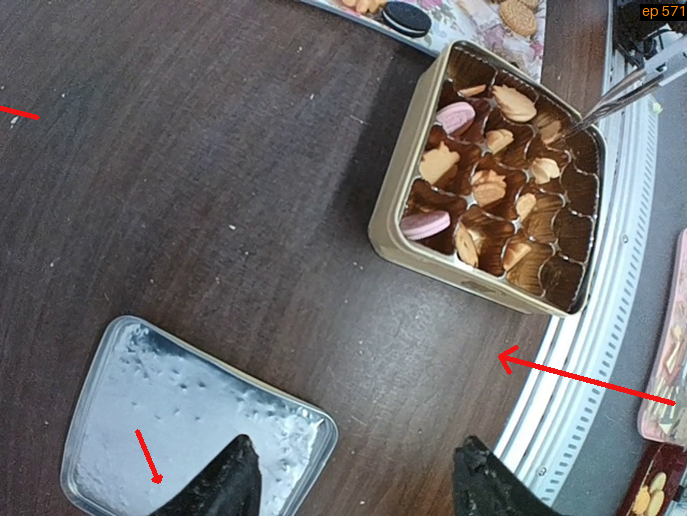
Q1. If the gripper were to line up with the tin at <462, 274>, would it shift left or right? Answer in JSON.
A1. {"estimate": "right"}

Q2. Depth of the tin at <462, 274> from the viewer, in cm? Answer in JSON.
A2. {"estimate_cm": 23.9}

